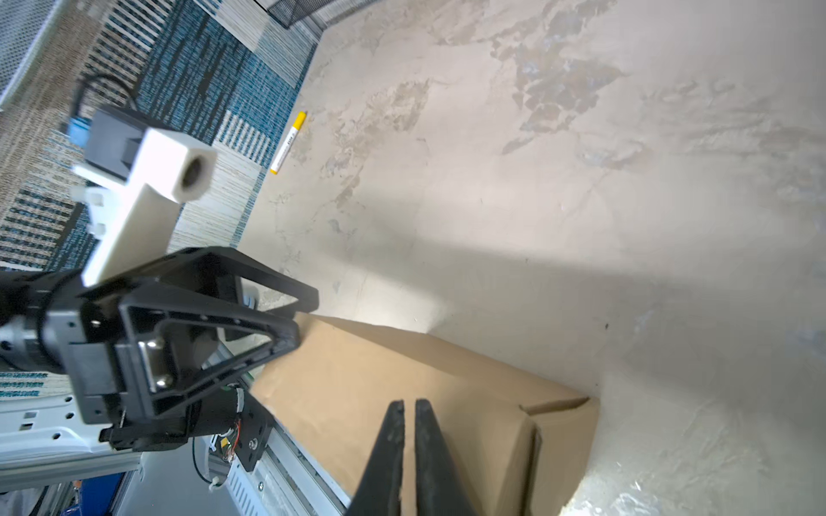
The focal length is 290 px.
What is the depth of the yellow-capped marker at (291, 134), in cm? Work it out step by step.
True span: about 13.9 cm
Endpoints: (272, 172), (303, 111)
Span in the image = sqrt((303 - 272)^2 + (172 - 111)^2) = 68 px
Distance from the camera = focal length * true span / span in the image = 290 * 13.9 / 68 = 59.3 cm
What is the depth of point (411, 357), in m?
0.13
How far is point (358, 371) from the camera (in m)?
0.14
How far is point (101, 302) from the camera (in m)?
0.15
